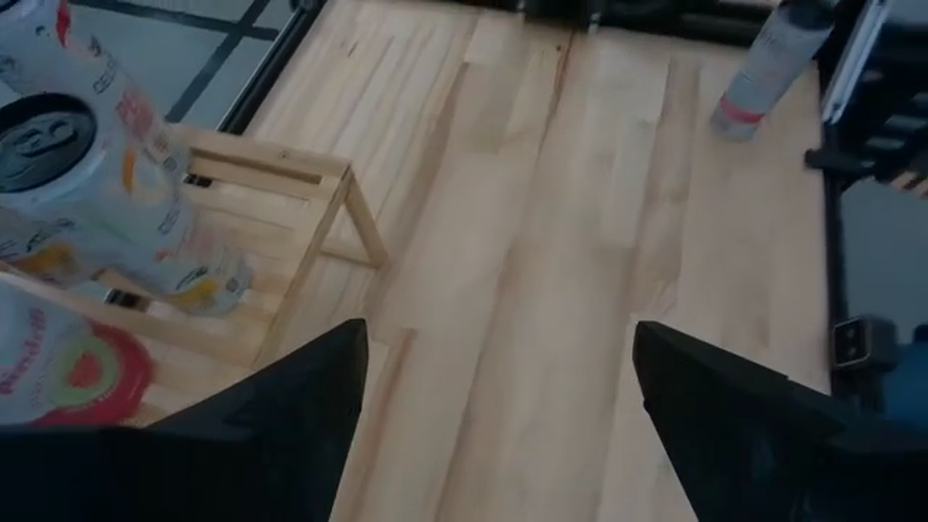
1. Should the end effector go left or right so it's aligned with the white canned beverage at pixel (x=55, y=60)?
Left
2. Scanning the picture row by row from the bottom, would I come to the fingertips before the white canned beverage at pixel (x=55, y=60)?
Yes
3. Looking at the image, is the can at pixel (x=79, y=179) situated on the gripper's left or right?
Left
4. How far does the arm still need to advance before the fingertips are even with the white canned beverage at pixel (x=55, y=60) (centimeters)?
19.4 cm
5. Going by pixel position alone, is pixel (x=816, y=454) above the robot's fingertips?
No
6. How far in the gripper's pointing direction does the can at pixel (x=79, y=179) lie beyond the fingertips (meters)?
0.103 m
